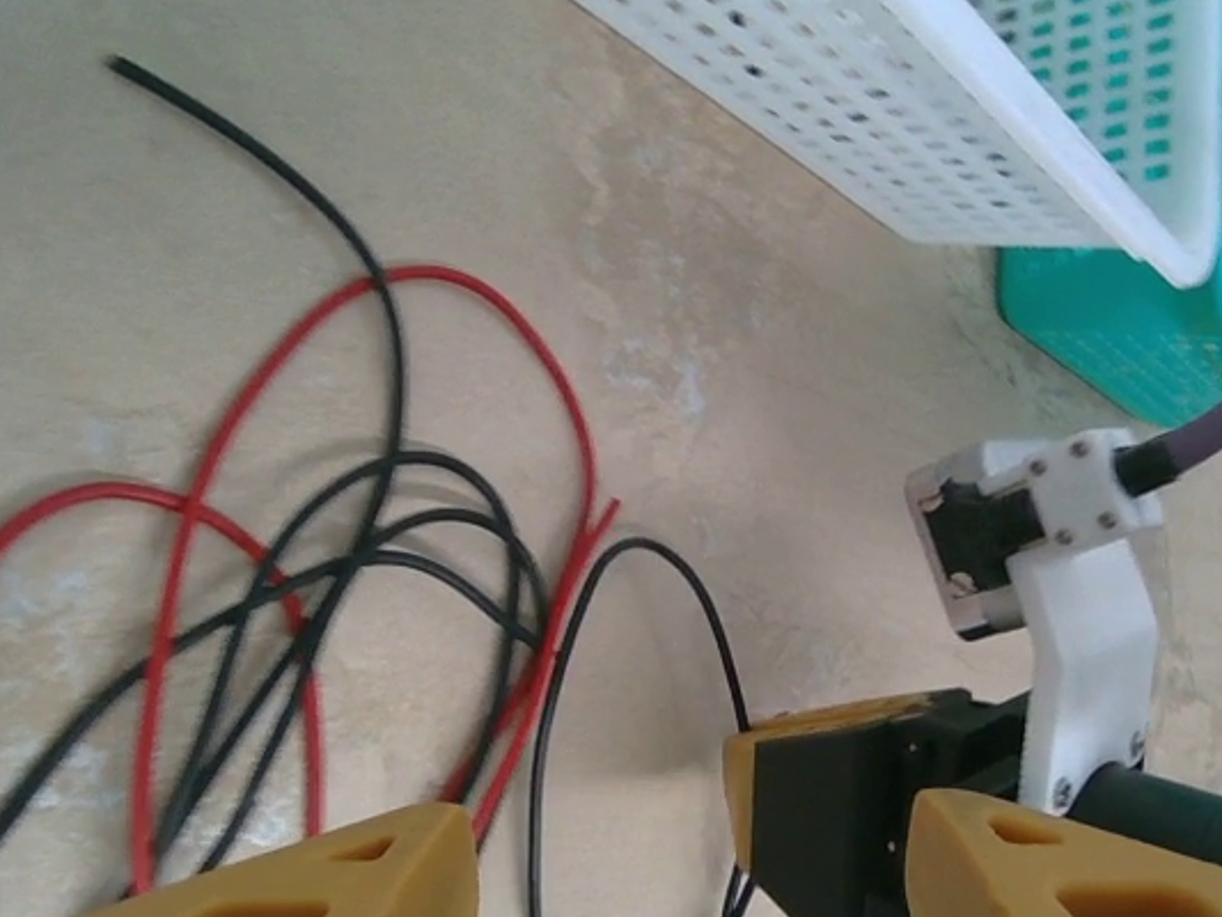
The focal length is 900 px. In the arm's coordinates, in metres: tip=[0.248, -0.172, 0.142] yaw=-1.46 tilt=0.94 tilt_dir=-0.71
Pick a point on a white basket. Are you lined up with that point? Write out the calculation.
White basket: pixel (1035, 111)
Spot straight below the gripper: (249, 728)
Error right in the image ≈ 0.135 m
Error up in the image ≈ 0.146 m
Image right, in the arm's axes = (cos(yaw), sin(yaw)) = (cos(-1.46), sin(-1.46)) = (0.111, -0.994)
Image up, in the arm's axes = (-sin(yaw), cos(yaw)) = (0.994, 0.111)
Move = error right · image right + error up · image up = 0.135 · (0.111, -0.994) + 0.146 · (0.994, 0.111) = (0.160, -0.118) m
Goal = tip + move = (0.248, -0.172) + (0.160, -0.118) = (0.408, -0.290) m
Length of the move = √(0.160² + (-0.118)²) = 0.199 m
Lined up (within 0.02 m)? 0.199 ≥ 0.02, so no
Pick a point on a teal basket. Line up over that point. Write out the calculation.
Teal basket: pixel (1168, 351)
Spot straight below the gripper: (249, 728)
Error right in the image ≈ 0.339 m
Error up in the image ≈ 0.137 m
Image right, in the arm's axes = (cos(yaw), sin(yaw)) = (cos(-1.46), sin(-1.46)) = (0.111, -0.994)
Image up, in the arm's axes = (-sin(yaw), cos(yaw)) = (0.994, 0.111)
Move = error right · image right + error up · image up = 0.339 · (0.111, -0.994) + 0.137 · (0.994, 0.111) = (0.174, -0.322) m
Goal = tip + move = (0.248, -0.172) + (0.174, -0.322) = (0.422, -0.494) m
Length of the move = √(0.174² + (-0.322)²) = 0.366 m
Lined up to begin with (within 0.02 m)? 0.366 ≥ 0.02, so no
